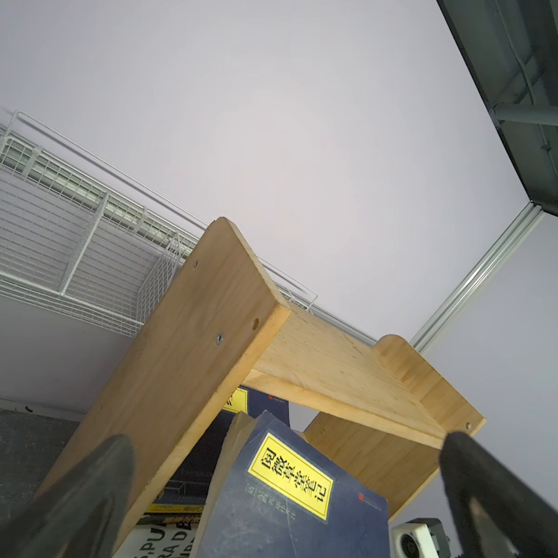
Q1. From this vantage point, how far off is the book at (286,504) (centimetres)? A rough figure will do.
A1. About 25 cm from the camera.

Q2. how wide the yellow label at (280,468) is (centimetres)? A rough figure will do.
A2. Looks like 3 cm.

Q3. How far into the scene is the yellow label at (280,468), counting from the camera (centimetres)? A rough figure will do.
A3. 26 cm or so.

